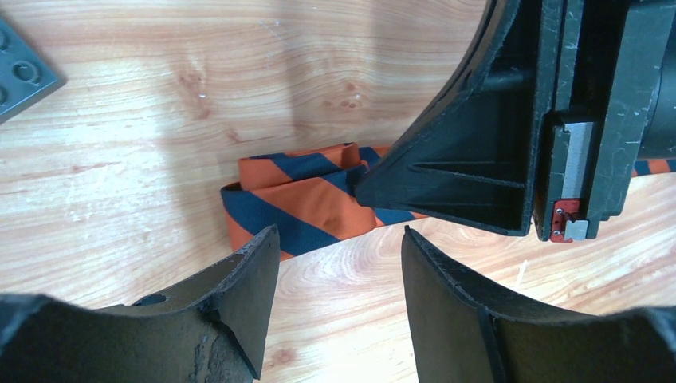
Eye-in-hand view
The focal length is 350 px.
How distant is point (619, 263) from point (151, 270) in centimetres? About 43.2 cm.
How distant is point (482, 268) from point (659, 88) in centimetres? About 20.6 cm.
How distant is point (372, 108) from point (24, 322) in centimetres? About 21.0 cm.
